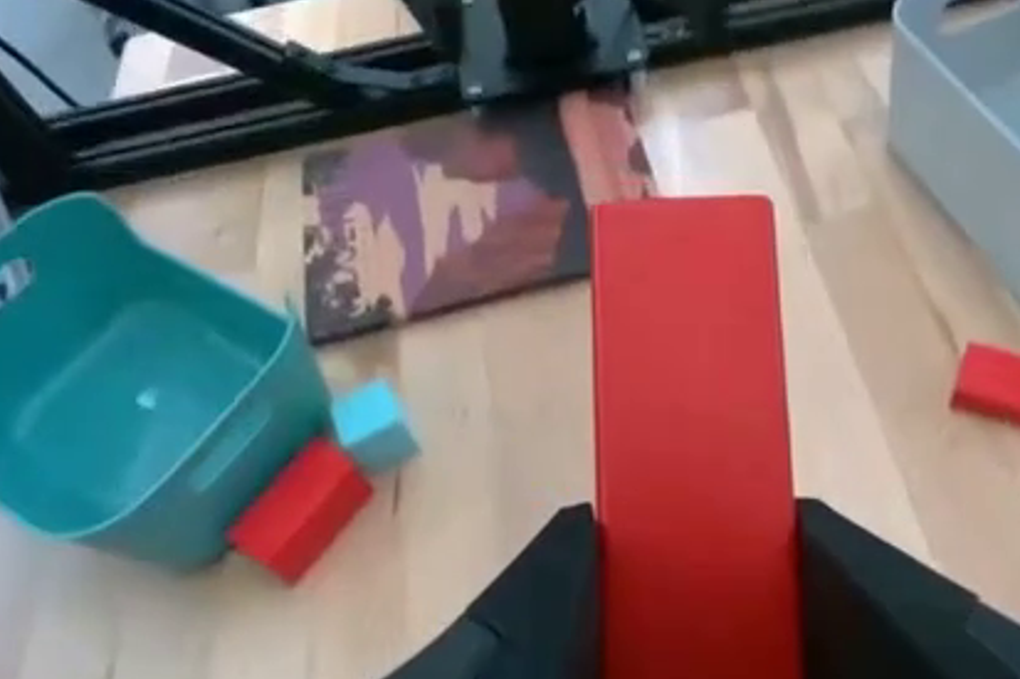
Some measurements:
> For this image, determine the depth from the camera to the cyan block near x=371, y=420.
387mm.
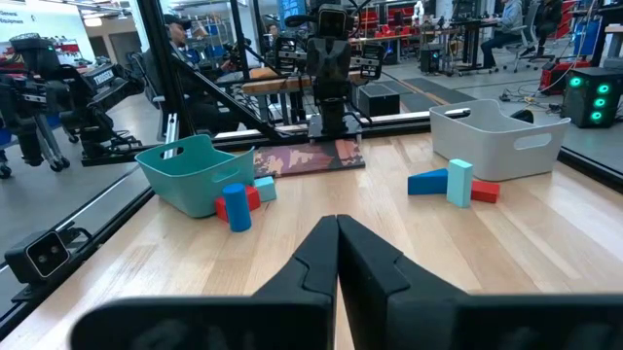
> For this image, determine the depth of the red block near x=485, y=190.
428mm.
